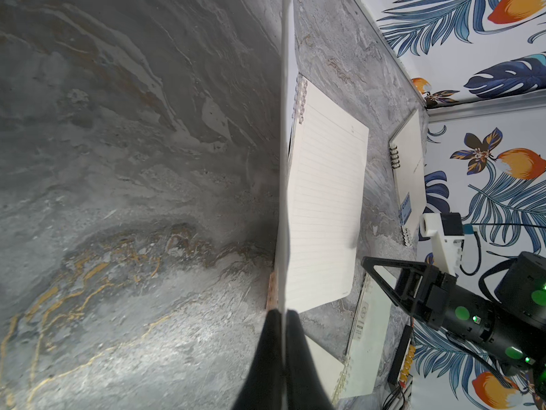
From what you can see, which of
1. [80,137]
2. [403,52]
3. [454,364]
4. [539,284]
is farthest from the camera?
[454,364]

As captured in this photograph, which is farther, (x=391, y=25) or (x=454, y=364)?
(x=454, y=364)

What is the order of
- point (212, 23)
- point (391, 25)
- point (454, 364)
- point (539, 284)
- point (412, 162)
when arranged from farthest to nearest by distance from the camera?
point (454, 364)
point (412, 162)
point (391, 25)
point (539, 284)
point (212, 23)

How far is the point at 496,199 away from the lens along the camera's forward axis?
56.4cm

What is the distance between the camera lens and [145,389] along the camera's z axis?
0.18m

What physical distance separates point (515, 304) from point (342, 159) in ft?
0.87

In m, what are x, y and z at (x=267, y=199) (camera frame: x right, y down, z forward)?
(-0.005, -0.007, 0.242)

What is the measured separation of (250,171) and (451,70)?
23.08 inches

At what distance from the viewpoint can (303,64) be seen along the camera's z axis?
0.26m

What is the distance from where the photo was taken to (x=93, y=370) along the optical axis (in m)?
0.16

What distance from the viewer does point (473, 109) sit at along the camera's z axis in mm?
602

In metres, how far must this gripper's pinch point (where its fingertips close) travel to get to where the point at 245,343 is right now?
0.17

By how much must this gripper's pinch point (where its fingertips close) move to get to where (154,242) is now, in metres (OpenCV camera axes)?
(-0.091, -0.021, 0.076)

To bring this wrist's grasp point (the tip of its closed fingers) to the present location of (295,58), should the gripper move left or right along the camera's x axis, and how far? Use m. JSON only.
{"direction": "right", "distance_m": 0.021}

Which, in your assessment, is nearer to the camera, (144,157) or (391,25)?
(144,157)

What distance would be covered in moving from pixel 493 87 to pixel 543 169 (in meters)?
0.22

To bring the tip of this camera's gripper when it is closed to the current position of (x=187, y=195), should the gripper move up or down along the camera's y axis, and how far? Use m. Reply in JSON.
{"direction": "up", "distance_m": 0.053}

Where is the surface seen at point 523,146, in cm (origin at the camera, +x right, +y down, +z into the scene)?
(62.6, -13.7, 53.2)

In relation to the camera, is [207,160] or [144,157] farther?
[207,160]

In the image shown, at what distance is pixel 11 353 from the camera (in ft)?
0.43

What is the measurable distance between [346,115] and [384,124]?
0.460 ft

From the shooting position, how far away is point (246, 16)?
20.5cm

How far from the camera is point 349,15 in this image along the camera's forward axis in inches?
12.56

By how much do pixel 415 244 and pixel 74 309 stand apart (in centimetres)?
68.5

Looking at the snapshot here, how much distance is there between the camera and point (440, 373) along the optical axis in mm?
626

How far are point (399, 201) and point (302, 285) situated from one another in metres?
0.34

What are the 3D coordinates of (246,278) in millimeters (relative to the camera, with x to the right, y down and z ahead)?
(-26, 67, 232)
